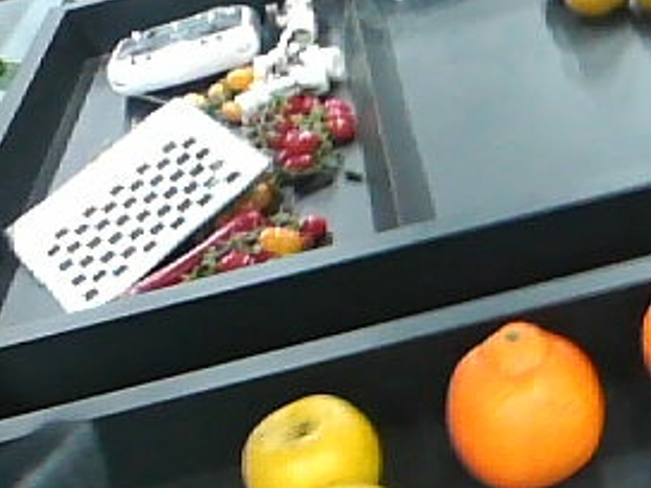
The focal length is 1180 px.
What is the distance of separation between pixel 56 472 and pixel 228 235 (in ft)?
2.939

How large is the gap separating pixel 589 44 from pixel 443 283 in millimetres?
416

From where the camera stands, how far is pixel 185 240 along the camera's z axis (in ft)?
3.346

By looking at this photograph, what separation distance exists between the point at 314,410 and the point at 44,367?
0.859 ft

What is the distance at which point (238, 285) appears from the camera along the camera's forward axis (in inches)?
34.01

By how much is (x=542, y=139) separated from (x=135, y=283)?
37.0 centimetres

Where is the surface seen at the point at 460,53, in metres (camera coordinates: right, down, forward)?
(0.141, -0.199, 1.230)

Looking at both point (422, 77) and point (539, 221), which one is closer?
point (539, 221)

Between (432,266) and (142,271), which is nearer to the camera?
(432,266)

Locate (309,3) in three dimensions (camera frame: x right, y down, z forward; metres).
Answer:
(-0.018, -0.280, 1.382)

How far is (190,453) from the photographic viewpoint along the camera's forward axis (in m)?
0.807

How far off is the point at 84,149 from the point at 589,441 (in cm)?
74.7

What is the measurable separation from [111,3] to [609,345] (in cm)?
88.7

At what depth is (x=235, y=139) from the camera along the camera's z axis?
1084mm

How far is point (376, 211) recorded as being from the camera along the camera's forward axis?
1.020m

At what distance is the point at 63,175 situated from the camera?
48.91 inches

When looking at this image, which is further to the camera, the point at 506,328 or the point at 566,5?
the point at 566,5

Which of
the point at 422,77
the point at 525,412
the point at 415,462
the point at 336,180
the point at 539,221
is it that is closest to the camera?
the point at 525,412

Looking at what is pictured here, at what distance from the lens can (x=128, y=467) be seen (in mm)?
811

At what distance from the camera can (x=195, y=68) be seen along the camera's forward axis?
50.90 inches

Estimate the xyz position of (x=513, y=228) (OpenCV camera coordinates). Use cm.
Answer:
(13.3, -1.1, 83.6)

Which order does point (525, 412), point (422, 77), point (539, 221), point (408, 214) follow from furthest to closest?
1. point (422, 77)
2. point (408, 214)
3. point (539, 221)
4. point (525, 412)

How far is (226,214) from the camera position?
41.04 inches
